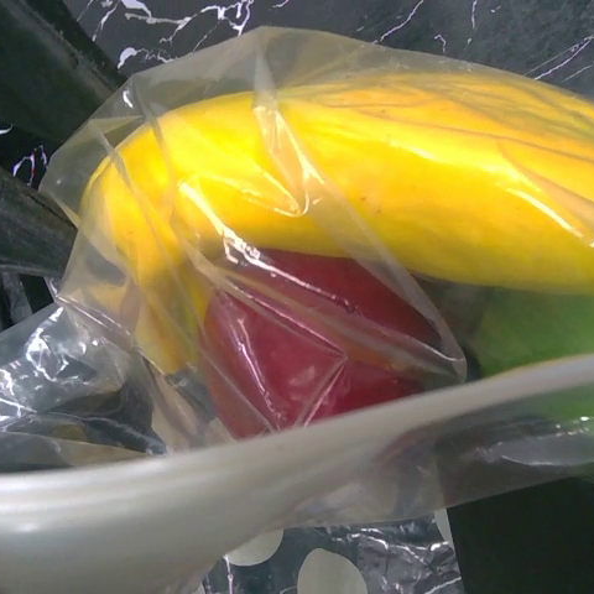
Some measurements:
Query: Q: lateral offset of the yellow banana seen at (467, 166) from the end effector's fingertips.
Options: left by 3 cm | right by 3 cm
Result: right by 3 cm
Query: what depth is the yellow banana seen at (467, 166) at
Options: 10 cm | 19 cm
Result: 10 cm
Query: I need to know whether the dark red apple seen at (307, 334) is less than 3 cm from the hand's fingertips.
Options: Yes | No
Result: No
